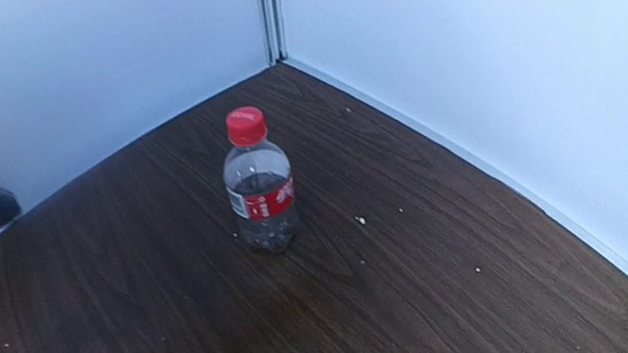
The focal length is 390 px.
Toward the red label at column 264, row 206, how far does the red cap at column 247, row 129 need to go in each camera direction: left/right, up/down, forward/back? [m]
0.009 to the right, 0.058 down, 0.047 forward
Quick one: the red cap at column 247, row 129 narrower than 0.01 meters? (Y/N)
N.
